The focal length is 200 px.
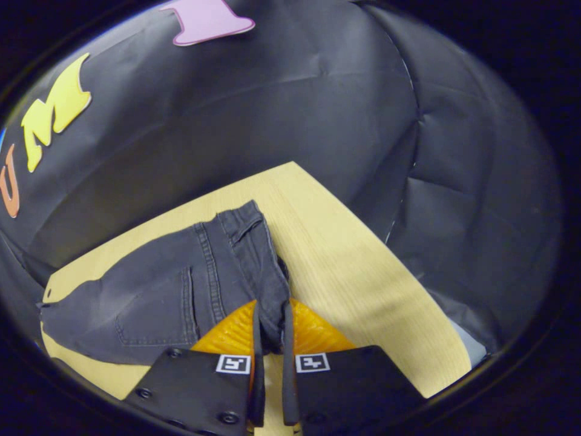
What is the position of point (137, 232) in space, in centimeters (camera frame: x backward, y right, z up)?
(-35.2, -35.9, -3.7)

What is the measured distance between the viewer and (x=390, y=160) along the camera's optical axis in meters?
0.47

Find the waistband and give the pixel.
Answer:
(269,284)

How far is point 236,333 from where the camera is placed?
0.09 m

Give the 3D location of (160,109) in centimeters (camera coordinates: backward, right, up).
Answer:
(-25.6, -24.4, 24.7)

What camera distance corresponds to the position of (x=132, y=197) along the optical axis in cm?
34.4

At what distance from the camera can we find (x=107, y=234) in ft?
1.19

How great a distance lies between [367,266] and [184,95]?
432 mm

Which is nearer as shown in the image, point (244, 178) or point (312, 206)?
point (312, 206)

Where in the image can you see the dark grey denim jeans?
(172, 284)

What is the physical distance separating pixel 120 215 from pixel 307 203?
46.2 cm

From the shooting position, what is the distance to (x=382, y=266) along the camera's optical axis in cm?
16.7

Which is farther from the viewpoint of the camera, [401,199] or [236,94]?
[401,199]

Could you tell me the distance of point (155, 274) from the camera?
195mm

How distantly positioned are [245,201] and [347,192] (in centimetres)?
29.3

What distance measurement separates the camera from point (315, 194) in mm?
306

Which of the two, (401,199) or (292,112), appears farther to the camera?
(401,199)

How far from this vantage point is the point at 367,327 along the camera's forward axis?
0.403 feet

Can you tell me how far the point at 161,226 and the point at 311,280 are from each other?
34.1cm
